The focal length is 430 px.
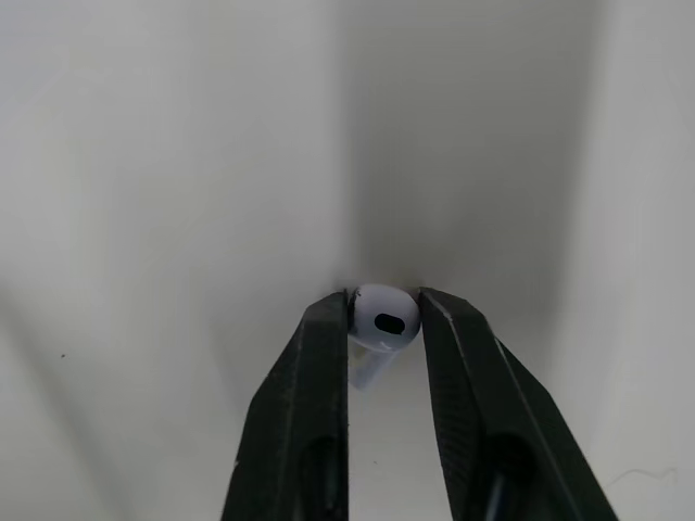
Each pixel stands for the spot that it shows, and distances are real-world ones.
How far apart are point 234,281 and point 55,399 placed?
0.063 m

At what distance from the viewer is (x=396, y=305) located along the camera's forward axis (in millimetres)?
89

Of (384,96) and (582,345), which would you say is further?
(582,345)

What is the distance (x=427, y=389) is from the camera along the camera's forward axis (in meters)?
0.104

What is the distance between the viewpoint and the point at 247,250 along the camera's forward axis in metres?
0.093

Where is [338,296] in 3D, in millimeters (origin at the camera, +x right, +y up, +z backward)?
(-2, -7, -85)

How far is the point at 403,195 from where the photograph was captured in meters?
0.089

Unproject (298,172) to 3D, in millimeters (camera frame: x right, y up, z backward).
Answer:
(-10, 18, -86)

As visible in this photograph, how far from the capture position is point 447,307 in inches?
3.14

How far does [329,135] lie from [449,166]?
2.5 centimetres

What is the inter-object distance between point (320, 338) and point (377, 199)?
0.108ft

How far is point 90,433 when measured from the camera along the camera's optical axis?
0.384 feet

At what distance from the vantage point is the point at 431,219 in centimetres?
9.2

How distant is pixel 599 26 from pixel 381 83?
40 mm

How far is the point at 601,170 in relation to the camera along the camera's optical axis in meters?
0.087

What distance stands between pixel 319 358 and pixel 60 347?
75 millimetres

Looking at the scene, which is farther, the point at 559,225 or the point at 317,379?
the point at 559,225

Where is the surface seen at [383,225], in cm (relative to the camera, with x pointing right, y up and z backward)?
(0.8, 0.8, -9.2)

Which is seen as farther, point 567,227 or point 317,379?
point 567,227

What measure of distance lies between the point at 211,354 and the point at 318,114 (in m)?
0.063

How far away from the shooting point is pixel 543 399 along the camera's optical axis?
0.212 ft
